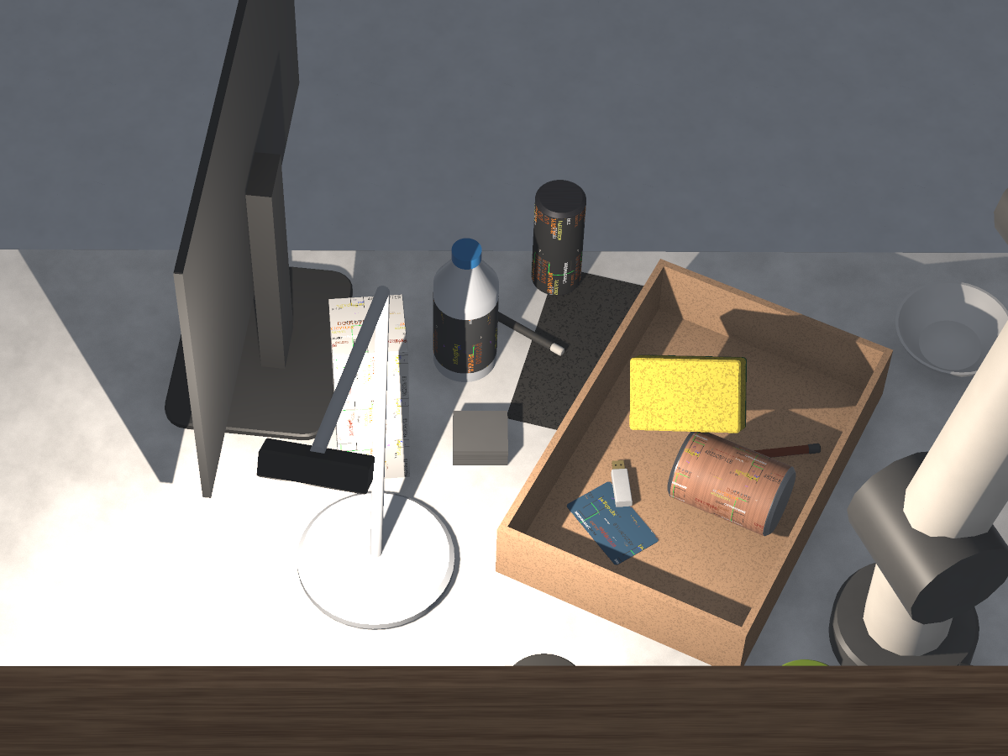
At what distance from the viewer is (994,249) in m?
3.73

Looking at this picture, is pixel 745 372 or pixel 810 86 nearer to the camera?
pixel 745 372

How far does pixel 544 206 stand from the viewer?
2571mm

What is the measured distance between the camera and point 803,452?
2.54 meters

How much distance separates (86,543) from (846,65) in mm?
1874

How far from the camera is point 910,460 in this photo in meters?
2.27

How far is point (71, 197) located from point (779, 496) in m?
1.64

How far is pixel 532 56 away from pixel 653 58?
0.622 ft

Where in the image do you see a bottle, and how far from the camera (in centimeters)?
(465, 314), 251.1 centimeters

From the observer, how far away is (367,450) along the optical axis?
2483mm

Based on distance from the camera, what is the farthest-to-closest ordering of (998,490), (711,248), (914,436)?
(711,248)
(914,436)
(998,490)

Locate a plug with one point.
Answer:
(621, 484)

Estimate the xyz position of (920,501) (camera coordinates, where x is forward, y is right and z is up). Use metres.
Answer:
(2.224, 0.370, -0.109)

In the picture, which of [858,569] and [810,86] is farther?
[810,86]

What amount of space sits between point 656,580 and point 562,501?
12.9 cm

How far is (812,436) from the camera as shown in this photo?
8.417 feet

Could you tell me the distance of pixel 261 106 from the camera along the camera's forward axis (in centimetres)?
243.5

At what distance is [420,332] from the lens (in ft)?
8.66

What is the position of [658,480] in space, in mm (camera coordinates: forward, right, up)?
(2529, 156, -103)
